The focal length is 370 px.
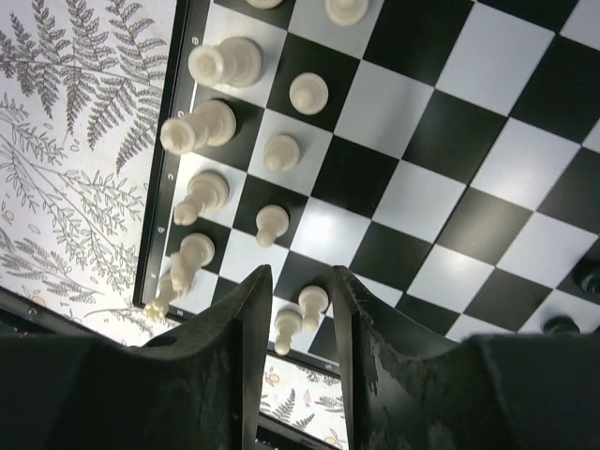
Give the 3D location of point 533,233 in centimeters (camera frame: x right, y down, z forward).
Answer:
(10.5, 0.2, 16.7)

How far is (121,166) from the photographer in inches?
7.88

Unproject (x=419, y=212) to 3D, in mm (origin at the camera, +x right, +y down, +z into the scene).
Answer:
(54, -8, 170)

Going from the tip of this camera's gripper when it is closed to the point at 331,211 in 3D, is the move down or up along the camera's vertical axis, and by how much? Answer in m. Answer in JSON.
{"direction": "up", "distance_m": 0.028}

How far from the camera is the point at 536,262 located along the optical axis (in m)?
0.173

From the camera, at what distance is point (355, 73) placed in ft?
0.486

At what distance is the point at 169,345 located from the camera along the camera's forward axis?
72 mm

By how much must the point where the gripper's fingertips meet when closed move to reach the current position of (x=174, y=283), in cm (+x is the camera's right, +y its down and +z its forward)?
(-5.8, 0.6, 2.1)

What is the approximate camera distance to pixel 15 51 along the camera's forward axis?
18.1cm

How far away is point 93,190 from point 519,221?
0.735 feet

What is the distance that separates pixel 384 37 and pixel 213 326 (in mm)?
123

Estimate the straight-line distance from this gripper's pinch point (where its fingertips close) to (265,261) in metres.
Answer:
0.049

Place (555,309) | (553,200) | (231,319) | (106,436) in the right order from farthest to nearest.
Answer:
(555,309)
(553,200)
(231,319)
(106,436)

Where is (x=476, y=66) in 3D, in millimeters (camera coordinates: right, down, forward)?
(67, -63, 141)

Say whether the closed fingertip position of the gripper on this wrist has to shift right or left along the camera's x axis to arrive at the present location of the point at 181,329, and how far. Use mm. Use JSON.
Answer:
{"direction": "left", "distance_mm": 26}

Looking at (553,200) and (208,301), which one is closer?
(553,200)

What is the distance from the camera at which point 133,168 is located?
20.0cm

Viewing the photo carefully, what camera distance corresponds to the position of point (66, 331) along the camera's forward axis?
27.1 cm

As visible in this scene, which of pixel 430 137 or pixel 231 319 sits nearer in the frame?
pixel 231 319

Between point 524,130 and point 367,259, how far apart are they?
8.8 centimetres

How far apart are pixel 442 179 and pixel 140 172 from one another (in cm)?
15.6

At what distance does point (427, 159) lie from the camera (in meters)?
0.159

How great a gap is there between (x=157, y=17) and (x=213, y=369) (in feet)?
0.541

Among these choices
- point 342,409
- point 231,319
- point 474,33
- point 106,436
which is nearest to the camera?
point 106,436

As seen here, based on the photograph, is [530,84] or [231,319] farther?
[530,84]

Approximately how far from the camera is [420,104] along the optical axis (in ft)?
0.491

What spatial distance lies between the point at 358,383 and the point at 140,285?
16.7cm
